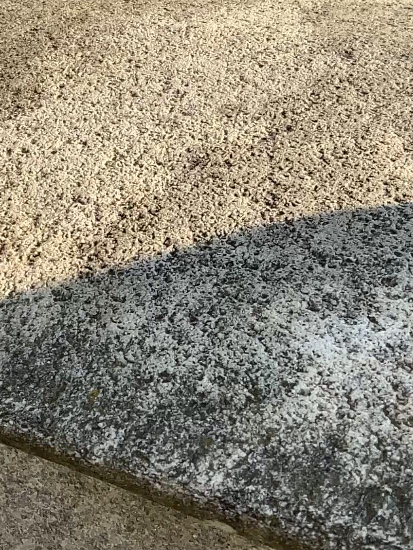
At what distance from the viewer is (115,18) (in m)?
1.16

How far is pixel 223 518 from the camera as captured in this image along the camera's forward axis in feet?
1.53

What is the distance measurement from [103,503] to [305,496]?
0.31 m

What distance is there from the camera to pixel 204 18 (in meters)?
1.14

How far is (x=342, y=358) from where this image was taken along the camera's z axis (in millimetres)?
518

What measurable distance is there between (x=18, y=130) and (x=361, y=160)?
359 millimetres

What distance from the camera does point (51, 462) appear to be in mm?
571

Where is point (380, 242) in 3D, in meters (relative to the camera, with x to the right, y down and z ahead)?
(0.13, -0.03, 0.63)

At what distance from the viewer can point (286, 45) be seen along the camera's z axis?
3.35 ft

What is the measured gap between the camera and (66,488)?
0.71 metres

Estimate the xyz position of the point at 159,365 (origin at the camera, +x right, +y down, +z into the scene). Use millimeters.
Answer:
(-31, 59, 520)

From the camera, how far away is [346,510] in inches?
16.9

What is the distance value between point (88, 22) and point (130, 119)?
0.38 metres

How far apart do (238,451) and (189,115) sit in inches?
18.7

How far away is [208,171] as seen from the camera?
738 mm

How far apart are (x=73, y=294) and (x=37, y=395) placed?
10cm

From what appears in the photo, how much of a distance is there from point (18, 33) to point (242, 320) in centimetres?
74

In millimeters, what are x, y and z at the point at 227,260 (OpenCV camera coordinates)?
(16, -11, 614)
